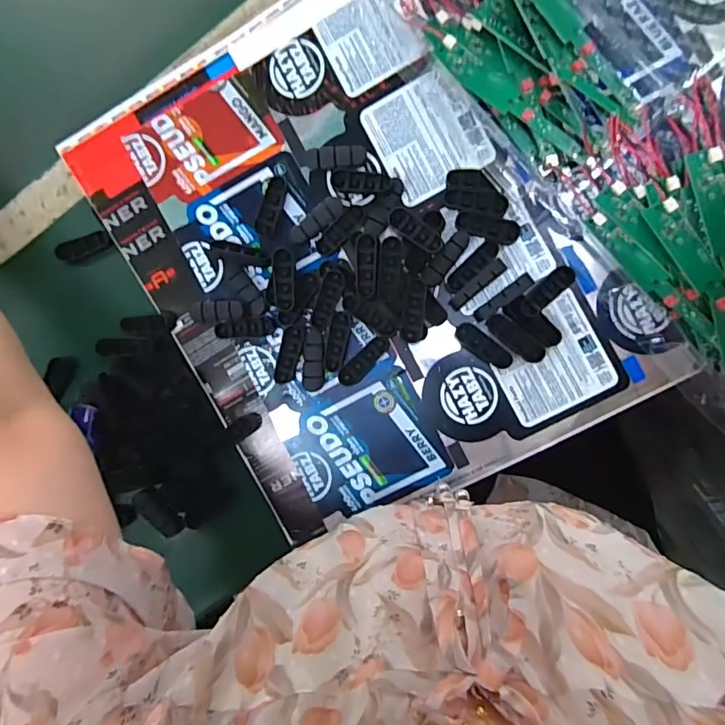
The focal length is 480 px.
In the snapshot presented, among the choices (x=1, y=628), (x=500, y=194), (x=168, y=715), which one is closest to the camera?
(x=168, y=715)

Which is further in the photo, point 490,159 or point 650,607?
point 490,159

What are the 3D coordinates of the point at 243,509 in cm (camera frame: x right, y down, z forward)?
(-10.3, 12.6, 41.6)

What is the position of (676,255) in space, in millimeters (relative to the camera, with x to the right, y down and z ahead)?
(215, -73, 331)

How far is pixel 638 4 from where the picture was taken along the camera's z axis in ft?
1.160

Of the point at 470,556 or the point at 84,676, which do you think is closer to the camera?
the point at 84,676

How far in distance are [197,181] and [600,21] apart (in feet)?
1.068

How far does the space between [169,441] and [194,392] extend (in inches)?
1.81

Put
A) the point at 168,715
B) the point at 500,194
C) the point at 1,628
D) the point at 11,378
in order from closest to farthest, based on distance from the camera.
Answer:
the point at 168,715 → the point at 1,628 → the point at 11,378 → the point at 500,194

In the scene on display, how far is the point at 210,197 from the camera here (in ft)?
1.290

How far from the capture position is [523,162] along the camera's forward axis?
1.193 ft

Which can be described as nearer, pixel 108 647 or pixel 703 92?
pixel 108 647

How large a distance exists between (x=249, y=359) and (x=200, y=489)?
12.0 cm

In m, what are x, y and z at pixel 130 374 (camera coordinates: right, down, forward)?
(-0.193, 0.010, 0.402)

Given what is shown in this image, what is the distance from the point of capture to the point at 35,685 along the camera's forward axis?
0.694 ft

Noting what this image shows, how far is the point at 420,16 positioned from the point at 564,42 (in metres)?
0.108

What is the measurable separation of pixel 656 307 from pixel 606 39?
199mm

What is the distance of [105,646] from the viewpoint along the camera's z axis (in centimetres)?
23.6

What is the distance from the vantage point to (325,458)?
393 millimetres

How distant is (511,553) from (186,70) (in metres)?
0.426

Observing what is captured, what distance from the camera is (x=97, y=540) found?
0.272 m

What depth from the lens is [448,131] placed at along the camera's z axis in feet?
1.224

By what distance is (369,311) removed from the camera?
14.98 inches
